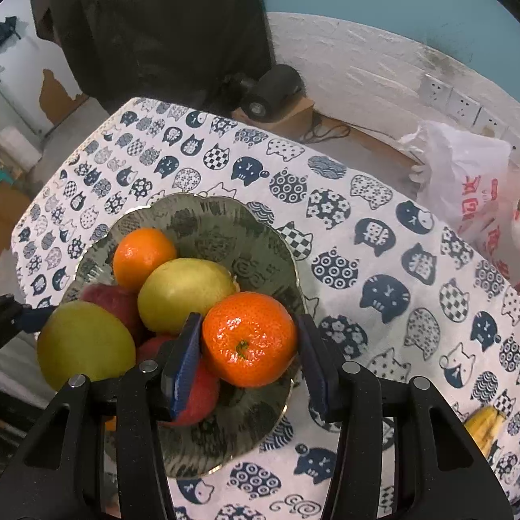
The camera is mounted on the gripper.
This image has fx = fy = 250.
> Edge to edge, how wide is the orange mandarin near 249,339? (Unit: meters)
The orange mandarin near 249,339 is roughly 0.041 meters across.
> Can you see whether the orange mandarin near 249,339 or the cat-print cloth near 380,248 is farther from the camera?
Of the orange mandarin near 249,339 and the cat-print cloth near 380,248, the more distant from the viewpoint is the cat-print cloth.
